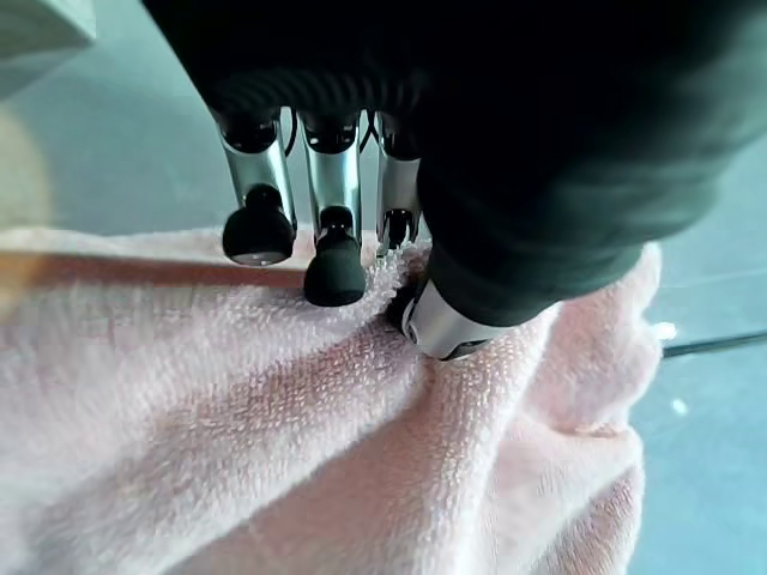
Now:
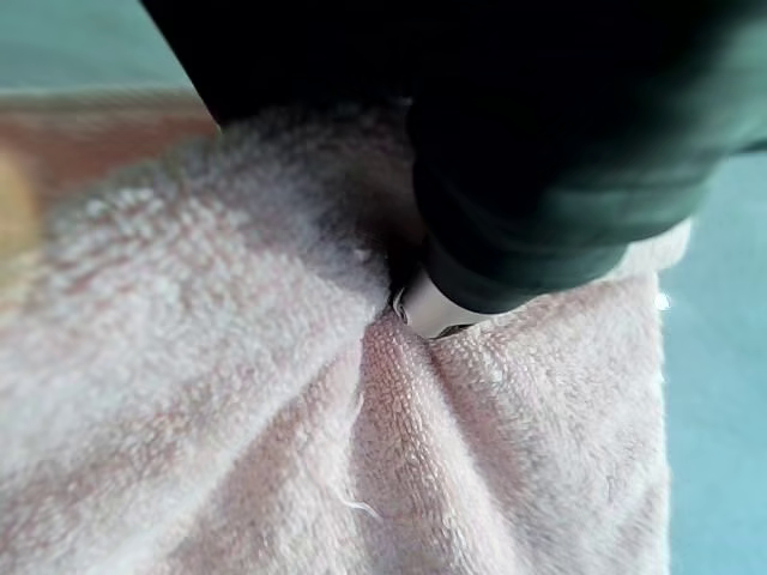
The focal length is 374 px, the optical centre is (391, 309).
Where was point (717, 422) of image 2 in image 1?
[692, 526]
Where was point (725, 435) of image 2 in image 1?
[700, 536]
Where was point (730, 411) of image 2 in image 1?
[703, 517]
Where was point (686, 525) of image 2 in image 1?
out of view
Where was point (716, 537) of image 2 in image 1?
out of view
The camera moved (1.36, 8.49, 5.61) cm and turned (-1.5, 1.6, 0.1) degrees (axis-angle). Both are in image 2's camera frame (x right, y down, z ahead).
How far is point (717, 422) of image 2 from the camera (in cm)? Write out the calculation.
Match in image 1: (692, 526)
Lens distortion: small
Corrected for the turn = (692, 526) rotated by (1.5, -1.6, -0.1) degrees = (671, 508)
Parallax in y = 508 − 422 = 86 px
Pixels from centre = 508 − 309 = 199 px
Depth = (focal length × move down − pixels from centre × move ahead) ÷ parallax = (374 × 8.49 − 199 × 5.61) ÷ 86 = (3175.26 − 1116.39) ÷ 86 = 2058.87 ÷ 86 = 23.9 cm
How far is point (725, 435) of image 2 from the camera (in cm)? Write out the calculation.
Match in image 1: (700, 536)
Lens distortion: small
Corrected for the turn = (700, 536) rotated by (1.5, -1.6, -0.1) degrees = (679, 518)
Parallax in y = 518 − 435 = 83 px
Pixels from centre = 518 − 309 = 209 px
Depth = (focal length × move down − pixels from centre × move ahead) ÷ parallax = (374 × 8.49 − 209 × 5.61) ÷ 83 = (3175.26 − 1172.49) ÷ 83 = 2002.77 ÷ 83 = 24.1 cm
